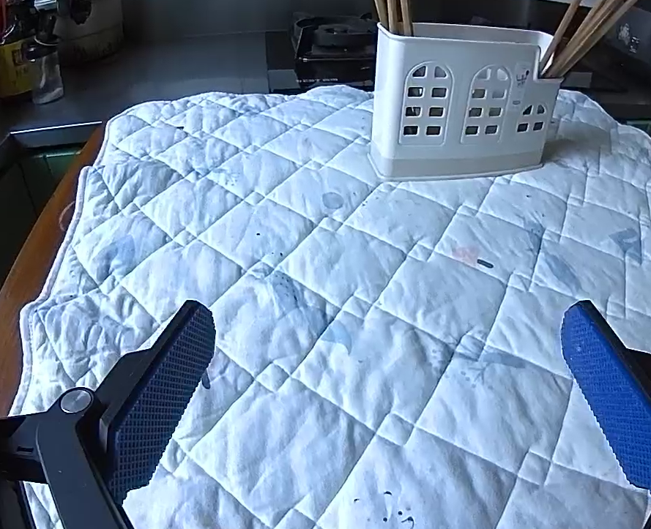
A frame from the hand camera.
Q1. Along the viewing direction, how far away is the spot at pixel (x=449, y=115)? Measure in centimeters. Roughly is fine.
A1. Roughly 39 centimeters.

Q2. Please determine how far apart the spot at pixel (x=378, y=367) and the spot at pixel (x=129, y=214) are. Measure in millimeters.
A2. Looks like 261 millimeters.

